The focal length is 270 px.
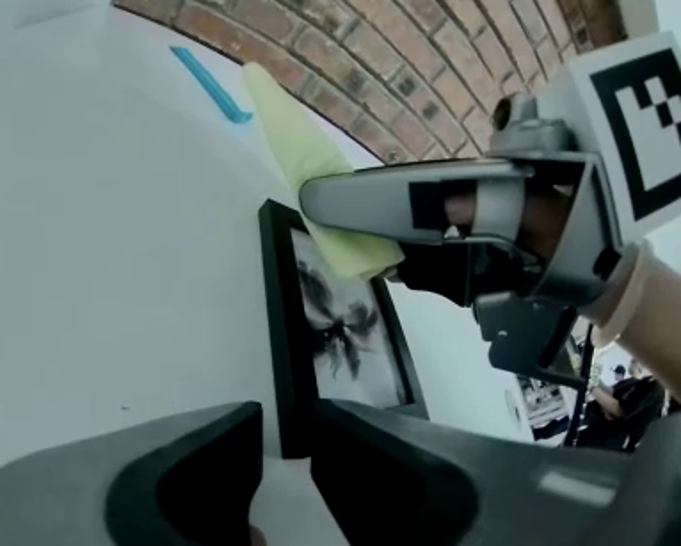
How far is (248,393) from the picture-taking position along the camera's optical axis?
10.6 cm

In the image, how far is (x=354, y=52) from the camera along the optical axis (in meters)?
0.39

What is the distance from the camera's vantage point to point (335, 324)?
0.526 ft

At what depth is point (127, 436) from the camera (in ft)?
0.17

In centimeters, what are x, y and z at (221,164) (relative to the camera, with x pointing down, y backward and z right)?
(-8.3, -17.9, -8.7)

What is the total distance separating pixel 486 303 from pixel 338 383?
8.7 centimetres

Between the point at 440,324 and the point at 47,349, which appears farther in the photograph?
the point at 440,324

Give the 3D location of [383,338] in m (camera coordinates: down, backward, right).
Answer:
(0.046, -0.189, 0.031)

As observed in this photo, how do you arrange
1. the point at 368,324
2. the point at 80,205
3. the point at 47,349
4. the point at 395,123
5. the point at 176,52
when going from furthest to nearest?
1. the point at 395,123
2. the point at 176,52
3. the point at 368,324
4. the point at 80,205
5. the point at 47,349

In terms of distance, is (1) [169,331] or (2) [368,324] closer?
(1) [169,331]

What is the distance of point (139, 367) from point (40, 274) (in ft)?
0.18

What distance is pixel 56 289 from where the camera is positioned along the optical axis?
66 millimetres

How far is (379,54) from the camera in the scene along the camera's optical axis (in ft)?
1.30

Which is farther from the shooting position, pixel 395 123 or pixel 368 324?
pixel 395 123

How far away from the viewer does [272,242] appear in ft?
0.50

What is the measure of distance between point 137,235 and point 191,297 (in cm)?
4.1

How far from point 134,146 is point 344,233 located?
0.467 feet

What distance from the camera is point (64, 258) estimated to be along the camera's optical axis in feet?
0.24

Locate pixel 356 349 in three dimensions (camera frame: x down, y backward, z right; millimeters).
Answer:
(47, -163, 10)

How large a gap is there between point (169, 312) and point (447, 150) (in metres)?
0.66

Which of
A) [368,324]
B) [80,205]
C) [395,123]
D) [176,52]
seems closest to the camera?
[80,205]

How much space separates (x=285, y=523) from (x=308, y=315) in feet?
0.33

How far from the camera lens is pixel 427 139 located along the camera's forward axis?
0.56 metres
